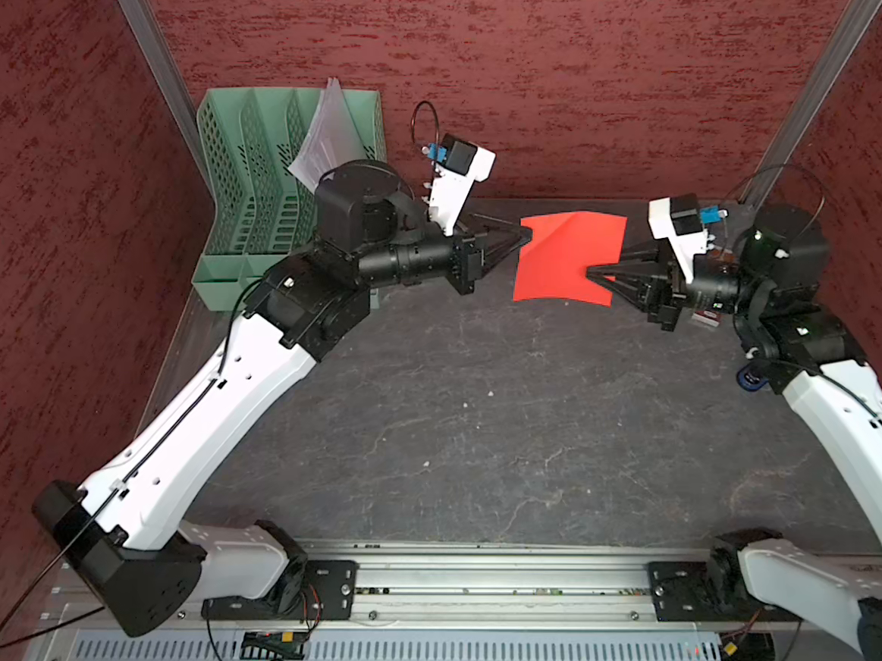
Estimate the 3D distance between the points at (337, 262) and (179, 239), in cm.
73.4
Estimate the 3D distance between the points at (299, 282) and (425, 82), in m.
0.670
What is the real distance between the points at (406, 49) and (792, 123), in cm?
75.8
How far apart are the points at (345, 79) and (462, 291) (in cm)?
65.4
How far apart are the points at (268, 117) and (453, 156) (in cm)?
71.1
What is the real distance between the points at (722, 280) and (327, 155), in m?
0.639
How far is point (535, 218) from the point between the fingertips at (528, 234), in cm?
1.9
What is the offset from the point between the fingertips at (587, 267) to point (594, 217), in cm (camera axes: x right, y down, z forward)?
0.2, -5.6, -2.8
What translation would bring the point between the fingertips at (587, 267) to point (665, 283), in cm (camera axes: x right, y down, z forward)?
8.1, 1.7, -2.4
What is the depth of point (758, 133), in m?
1.132
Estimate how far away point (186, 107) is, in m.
1.046
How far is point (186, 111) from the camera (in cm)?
105.4
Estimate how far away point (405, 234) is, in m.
0.527
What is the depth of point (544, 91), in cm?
105.3
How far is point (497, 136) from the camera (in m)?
1.131
